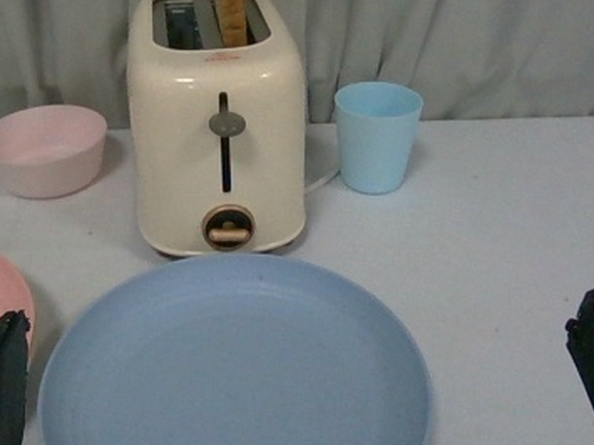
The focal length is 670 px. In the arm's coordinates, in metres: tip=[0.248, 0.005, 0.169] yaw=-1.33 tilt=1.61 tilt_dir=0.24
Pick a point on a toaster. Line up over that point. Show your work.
Toaster: pixel (218, 141)
Spot straight below the gripper: below the picture
Gap right in the picture ≈ -0.011 m
Gap up in the picture ≈ 0.340 m
Picture right, in the arm's axes = (cos(yaw), sin(yaw)) = (cos(-1.33), sin(-1.33)) = (0.238, -0.971)
Picture up, in the arm's axes = (-sin(yaw), cos(yaw)) = (0.971, 0.238)
Move = gap right * picture right + gap up * picture up = -0.011 * (0.238, -0.971) + 0.340 * (0.971, 0.238) = (0.328, 0.092) m
New position = tip + move = (0.248, 0.005) + (0.328, 0.092) = (0.576, 0.097) m
Length of the move = sqrt(0.328^2 + 0.092^2) = 0.341 m
Lined up already (within 0.02 m)? 0.341 >= 0.02, so no
